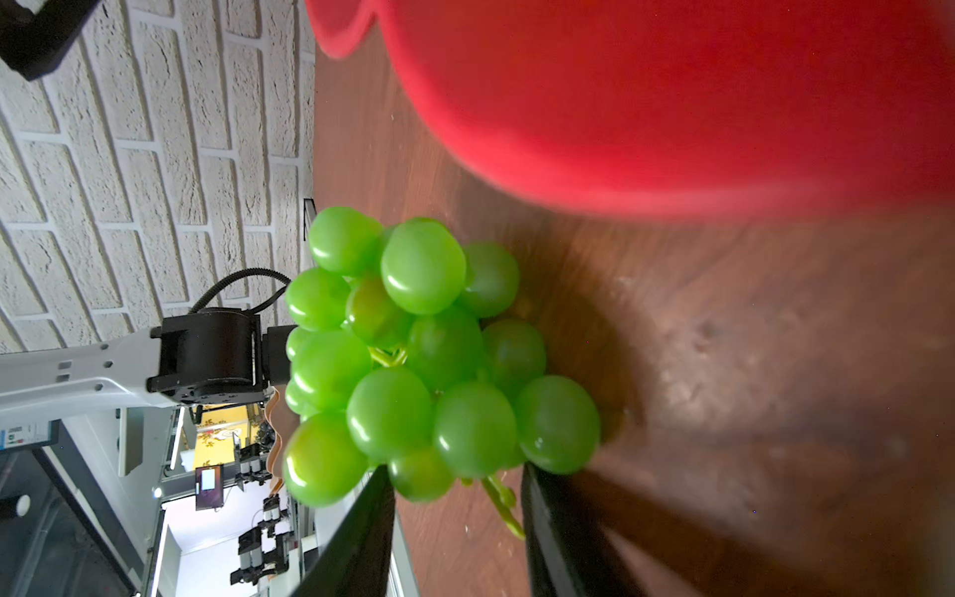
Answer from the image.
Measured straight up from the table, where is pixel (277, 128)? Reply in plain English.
Its height is 4.0 cm.
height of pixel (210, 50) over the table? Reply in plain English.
Its height is 11.9 cm.
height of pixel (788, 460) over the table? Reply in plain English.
Its height is 0.0 cm.
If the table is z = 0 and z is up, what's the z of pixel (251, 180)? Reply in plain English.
Its height is 8.1 cm.
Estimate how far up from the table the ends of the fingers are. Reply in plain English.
I'd estimate 2.1 cm.
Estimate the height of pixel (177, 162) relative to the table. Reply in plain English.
Its height is 17.7 cm.
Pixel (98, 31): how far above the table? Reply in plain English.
Its height is 23.0 cm.
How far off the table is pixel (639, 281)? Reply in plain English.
It's 0.0 cm up.
